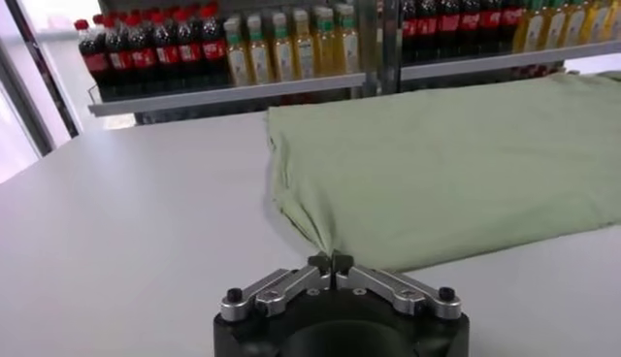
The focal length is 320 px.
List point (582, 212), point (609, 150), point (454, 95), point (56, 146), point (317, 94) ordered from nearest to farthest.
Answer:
point (582, 212) → point (609, 150) → point (454, 95) → point (317, 94) → point (56, 146)

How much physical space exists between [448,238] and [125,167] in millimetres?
384

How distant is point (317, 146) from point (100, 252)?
25.5 centimetres

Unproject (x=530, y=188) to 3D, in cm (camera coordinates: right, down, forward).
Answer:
(20.5, 0.5, 29.6)

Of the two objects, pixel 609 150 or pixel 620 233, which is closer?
pixel 620 233

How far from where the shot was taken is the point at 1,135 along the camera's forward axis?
5.415 ft

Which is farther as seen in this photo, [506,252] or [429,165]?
[429,165]

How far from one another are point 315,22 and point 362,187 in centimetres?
86.8

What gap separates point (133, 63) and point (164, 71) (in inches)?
3.53

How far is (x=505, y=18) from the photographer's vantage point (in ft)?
3.374

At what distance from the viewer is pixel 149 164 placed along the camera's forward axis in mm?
408

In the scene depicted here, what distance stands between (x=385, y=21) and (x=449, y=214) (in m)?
0.789

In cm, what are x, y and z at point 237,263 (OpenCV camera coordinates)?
(-5.6, 6.1, 24.6)

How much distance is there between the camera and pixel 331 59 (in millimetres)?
1034

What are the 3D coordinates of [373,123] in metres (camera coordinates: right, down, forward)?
(0.089, -0.085, 0.457)

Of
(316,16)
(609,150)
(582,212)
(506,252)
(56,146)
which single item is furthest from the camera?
(56,146)

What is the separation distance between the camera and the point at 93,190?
0.363 metres

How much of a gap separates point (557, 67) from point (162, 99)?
4.944ft

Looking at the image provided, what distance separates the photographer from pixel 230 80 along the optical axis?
3.395 feet

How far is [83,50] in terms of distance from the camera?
0.936 m

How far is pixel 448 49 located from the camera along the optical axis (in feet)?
3.478

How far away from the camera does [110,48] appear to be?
94.1 cm
